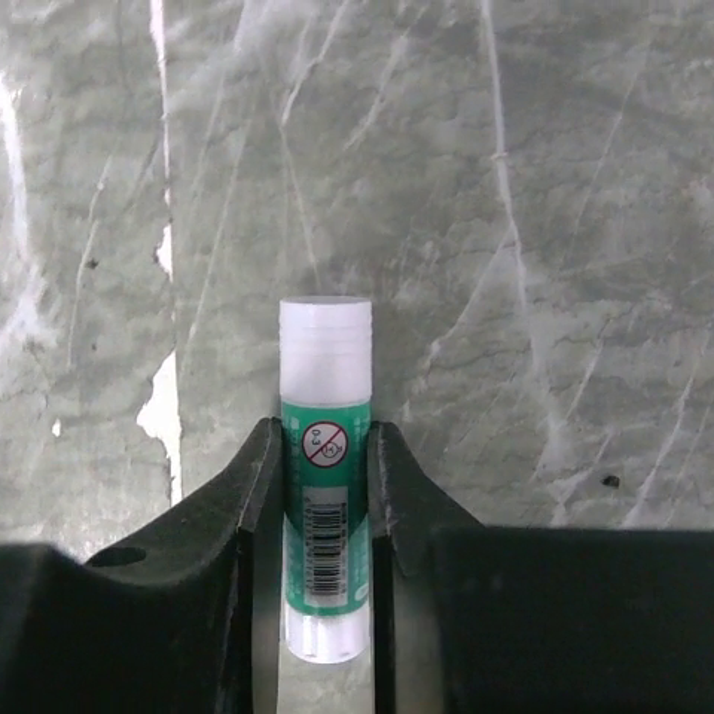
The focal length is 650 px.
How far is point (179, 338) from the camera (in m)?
0.151
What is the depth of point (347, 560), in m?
0.138
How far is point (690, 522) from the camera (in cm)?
15.5
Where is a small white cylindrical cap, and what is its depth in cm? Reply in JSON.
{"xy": [323, 323], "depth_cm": 13.1}
